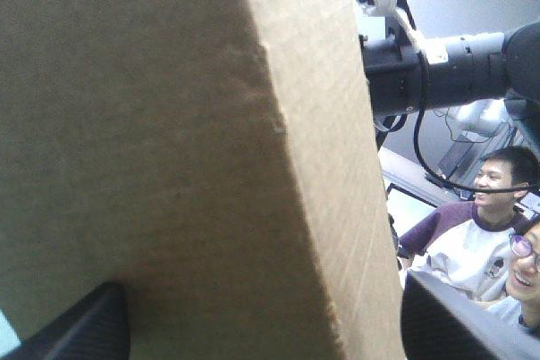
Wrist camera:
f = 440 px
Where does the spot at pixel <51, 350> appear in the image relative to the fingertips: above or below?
below
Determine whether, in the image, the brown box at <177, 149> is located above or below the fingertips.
above
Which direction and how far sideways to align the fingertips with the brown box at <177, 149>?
left by 2 cm
